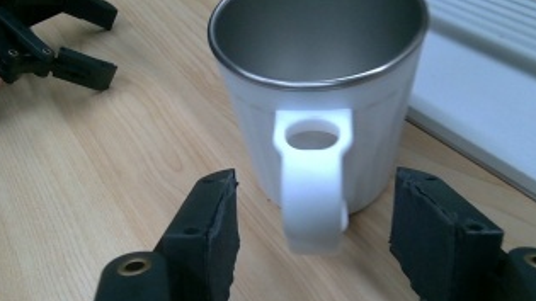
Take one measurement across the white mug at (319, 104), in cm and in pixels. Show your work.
Real span ~ 8.0 cm
Edges: (243, 132), (414, 71)
Span in the image = sqrt((414 - 243)**2 + (132 - 71)**2) = 182 px
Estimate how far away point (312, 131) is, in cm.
15.1
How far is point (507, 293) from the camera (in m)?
0.07
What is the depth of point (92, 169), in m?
0.25
